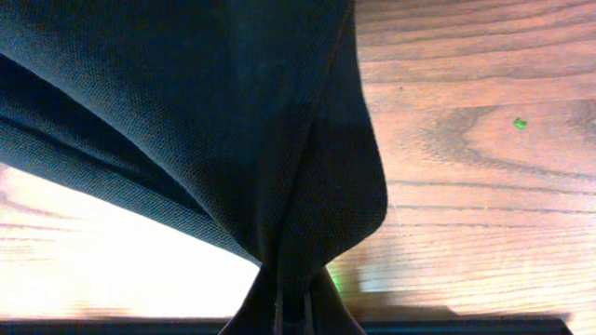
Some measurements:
The picture puts point (x=96, y=148) at a depth of 17.0 cm.
Straight-line distance, point (x=259, y=43) to point (x=55, y=209): 21.2 cm.
Point (x=55, y=209) has a depth from the camera of 23.3 cm.
The estimated distance from point (x=363, y=264) to point (x=575, y=230) is 15.6 cm.
The distance between the camera and point (x=363, y=264) comes out to 24.6 cm.
Between point (x=168, y=35) and point (x=575, y=230), the one that lies farther from the camera is point (x=575, y=230).
In this image, the depth of point (x=259, y=43) is roughly 14.8 cm.
The distance from the camera to point (x=409, y=314) is 27.6 cm.
